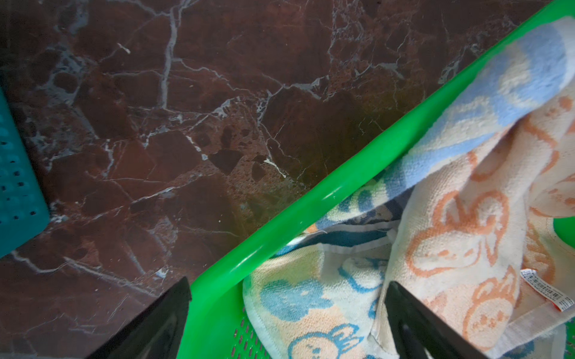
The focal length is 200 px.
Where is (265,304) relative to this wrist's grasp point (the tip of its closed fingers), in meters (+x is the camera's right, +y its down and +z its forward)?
(-0.016, 0.045, 0.071)

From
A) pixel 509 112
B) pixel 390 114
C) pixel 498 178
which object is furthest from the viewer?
pixel 390 114

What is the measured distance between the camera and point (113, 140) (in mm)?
189

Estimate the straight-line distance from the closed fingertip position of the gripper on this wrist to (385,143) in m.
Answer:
0.086

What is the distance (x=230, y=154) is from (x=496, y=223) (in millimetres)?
203

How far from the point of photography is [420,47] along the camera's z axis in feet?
0.668

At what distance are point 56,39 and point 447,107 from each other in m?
0.303

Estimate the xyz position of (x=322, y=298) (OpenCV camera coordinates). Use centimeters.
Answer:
(2.8, 8.7, 15.8)

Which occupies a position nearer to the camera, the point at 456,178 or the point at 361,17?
the point at 456,178

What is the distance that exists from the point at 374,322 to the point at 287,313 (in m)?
0.072

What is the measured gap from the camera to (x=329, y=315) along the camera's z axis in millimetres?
164

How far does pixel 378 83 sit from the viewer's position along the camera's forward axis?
204mm

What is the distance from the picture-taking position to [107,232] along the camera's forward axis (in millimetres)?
198

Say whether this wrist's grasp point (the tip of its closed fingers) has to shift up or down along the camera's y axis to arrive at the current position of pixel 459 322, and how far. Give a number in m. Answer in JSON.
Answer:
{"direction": "down", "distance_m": 0.052}

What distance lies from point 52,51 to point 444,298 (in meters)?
0.372

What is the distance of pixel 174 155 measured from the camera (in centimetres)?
19.6

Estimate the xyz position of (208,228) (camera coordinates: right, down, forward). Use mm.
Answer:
(-80, 47, 206)

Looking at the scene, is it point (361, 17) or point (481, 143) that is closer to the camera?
point (481, 143)

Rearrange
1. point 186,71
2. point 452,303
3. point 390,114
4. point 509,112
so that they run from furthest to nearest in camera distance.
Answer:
point 390,114, point 186,71, point 452,303, point 509,112

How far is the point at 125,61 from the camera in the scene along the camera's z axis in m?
0.183

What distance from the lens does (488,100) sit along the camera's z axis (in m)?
0.094

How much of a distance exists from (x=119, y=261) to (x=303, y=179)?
0.200 metres

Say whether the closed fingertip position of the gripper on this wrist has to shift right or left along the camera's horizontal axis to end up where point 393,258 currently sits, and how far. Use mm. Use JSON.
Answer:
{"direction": "right", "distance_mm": 72}

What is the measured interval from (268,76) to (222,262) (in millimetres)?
160

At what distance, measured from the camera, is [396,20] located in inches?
7.82

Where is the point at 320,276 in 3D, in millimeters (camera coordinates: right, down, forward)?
(27, 71, 156)

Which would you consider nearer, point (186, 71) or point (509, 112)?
point (509, 112)
